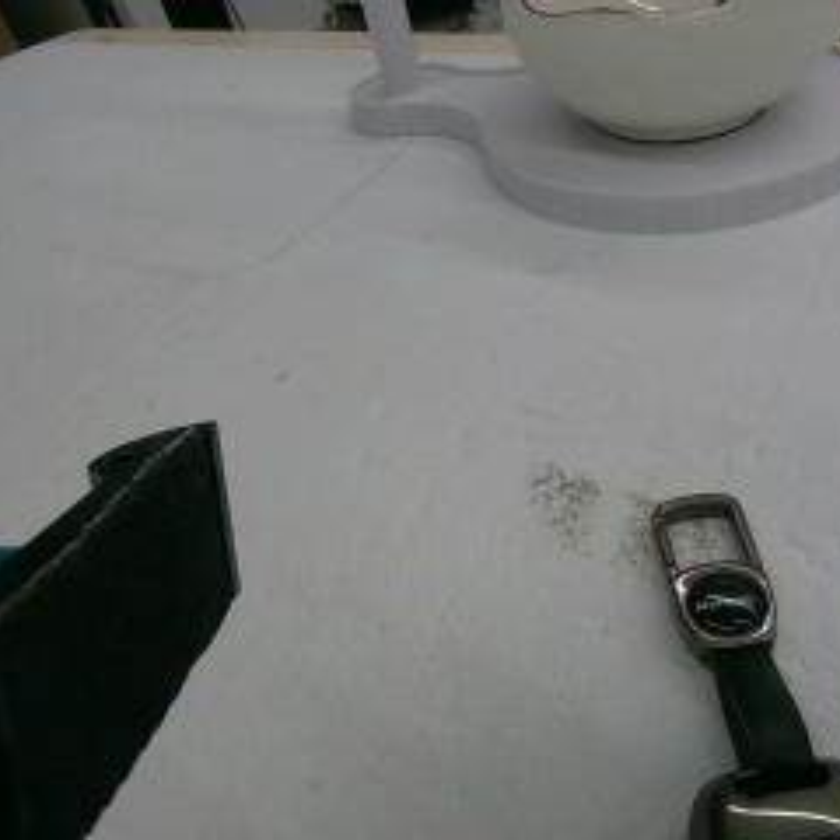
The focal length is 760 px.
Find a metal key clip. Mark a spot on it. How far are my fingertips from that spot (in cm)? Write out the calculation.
Where the fingertips would meet: pixel (569, 477), depth ≈ 11.2 cm
Metal key clip: pixel (726, 593), depth ≈ 15.8 cm
Forward = object depth - fingertip depth = 15.8 - 11.2 = 4.6 cm
Right of the fingertips ≈ 3.6 cm
Down from the fingertips ≈ 2.7 cm
Total distance = √(forward² + right² + down²) = √(4.6² + 3.6² + 2.7²) = 6.4 cm
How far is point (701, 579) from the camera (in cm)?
16.2
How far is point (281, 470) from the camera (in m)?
0.22
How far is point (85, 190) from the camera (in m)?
0.39
